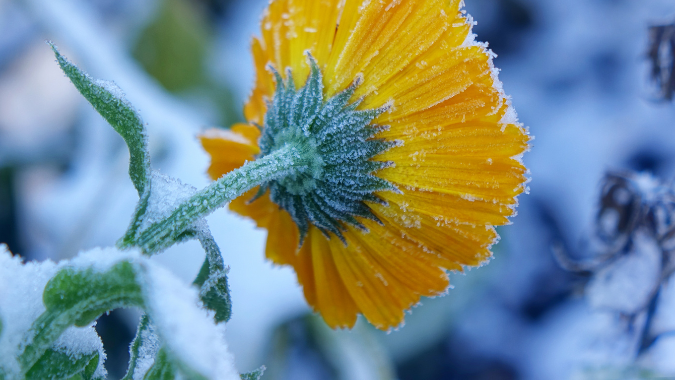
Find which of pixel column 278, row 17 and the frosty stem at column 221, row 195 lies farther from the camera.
Pixel column 278, row 17.

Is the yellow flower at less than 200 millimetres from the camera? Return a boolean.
True

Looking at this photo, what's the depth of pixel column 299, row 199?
121 millimetres.

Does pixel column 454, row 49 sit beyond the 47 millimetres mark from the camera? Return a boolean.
True

